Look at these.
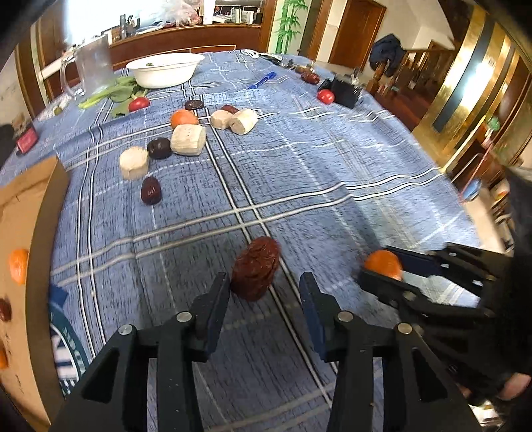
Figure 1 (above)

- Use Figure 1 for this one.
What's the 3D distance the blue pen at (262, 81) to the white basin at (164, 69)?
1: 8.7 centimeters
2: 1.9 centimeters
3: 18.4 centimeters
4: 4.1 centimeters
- 3
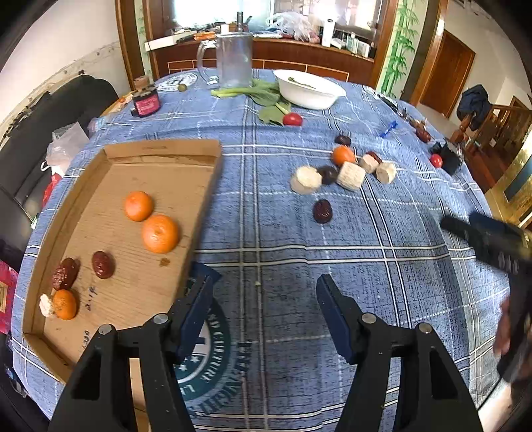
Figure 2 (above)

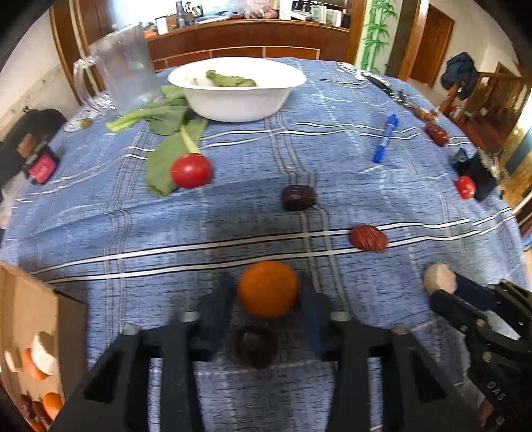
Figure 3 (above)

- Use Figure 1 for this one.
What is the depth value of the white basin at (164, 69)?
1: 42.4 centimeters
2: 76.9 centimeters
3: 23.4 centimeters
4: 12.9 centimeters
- 3
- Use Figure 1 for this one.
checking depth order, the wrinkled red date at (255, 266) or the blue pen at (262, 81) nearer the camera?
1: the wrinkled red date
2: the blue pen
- 1
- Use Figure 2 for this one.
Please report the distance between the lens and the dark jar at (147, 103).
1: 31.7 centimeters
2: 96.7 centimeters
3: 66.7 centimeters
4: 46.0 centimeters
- 1
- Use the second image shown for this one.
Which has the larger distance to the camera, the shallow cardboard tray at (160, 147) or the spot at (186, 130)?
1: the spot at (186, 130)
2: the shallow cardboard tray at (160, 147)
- 1
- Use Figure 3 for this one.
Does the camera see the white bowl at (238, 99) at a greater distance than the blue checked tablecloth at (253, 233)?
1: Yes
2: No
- 1
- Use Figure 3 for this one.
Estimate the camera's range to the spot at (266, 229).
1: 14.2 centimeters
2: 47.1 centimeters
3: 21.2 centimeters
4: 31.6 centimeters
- 1
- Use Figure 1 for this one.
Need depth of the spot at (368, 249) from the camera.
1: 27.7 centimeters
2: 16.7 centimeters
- 2
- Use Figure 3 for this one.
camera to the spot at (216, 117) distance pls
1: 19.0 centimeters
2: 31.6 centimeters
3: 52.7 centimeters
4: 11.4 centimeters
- 1
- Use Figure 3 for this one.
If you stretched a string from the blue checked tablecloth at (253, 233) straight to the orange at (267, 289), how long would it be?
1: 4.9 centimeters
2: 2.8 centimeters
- 1
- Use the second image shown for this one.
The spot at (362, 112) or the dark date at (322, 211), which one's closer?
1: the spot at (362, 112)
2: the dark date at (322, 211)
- 2
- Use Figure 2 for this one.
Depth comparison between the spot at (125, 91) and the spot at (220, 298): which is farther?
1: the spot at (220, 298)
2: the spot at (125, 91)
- 2
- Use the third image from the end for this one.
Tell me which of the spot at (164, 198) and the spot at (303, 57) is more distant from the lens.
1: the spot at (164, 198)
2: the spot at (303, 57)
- 2
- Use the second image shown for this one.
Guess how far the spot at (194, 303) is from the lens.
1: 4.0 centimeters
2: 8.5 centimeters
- 2
